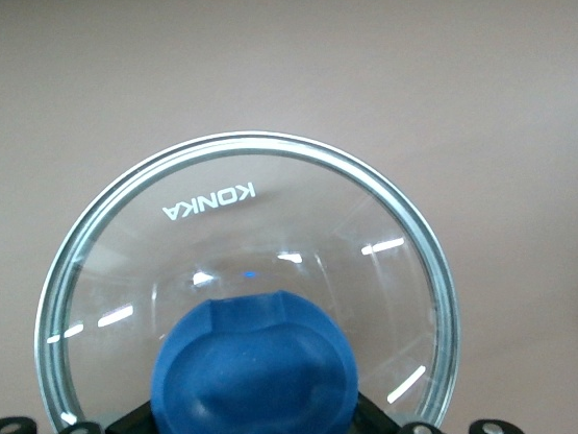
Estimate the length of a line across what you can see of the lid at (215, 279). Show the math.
Actual size ≈ 16.7 cm
Edge pixels: (46, 282), (450, 276)
Size in pixels = √((450 - 46)² + (282 - 276)²) = 404 px
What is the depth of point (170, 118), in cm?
30.5
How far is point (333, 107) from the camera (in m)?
0.315
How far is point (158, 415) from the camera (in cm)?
11.4
